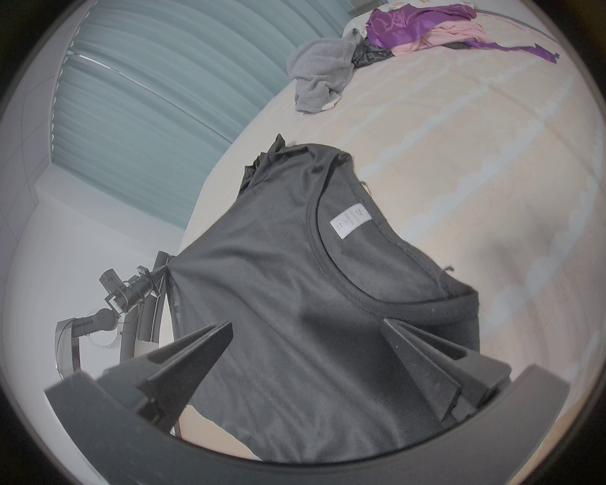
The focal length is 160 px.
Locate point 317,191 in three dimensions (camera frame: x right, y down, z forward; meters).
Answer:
(0.016, -0.055, 0.173)

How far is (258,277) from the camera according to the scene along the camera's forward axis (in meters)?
0.175

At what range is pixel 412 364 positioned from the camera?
2.19 inches

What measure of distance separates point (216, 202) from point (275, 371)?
561 mm

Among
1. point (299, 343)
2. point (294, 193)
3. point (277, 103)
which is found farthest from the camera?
point (277, 103)

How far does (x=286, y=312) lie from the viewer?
0.141m

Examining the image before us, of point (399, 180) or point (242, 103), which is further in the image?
point (242, 103)

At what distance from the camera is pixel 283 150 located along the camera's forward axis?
255 mm

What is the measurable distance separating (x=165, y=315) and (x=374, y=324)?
3.003ft

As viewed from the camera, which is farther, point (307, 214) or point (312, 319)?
point (307, 214)

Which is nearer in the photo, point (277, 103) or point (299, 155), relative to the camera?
point (299, 155)

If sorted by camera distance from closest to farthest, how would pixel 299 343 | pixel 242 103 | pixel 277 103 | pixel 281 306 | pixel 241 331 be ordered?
pixel 299 343, pixel 281 306, pixel 241 331, pixel 277 103, pixel 242 103

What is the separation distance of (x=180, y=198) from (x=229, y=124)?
3.787 feet

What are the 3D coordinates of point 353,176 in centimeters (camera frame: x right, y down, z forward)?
(5.2, -6.8, 15.7)

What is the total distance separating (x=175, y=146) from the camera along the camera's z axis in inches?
47.41

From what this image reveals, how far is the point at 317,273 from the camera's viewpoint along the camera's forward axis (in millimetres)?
139

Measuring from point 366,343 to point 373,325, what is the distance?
0.50 inches

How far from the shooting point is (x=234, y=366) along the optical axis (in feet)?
0.517

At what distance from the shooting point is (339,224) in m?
0.144

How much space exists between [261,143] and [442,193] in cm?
49.8

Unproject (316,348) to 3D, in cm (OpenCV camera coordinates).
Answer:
(1.0, 8.0, 11.1)

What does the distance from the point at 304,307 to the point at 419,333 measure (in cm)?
9.0

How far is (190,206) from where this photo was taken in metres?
1.881
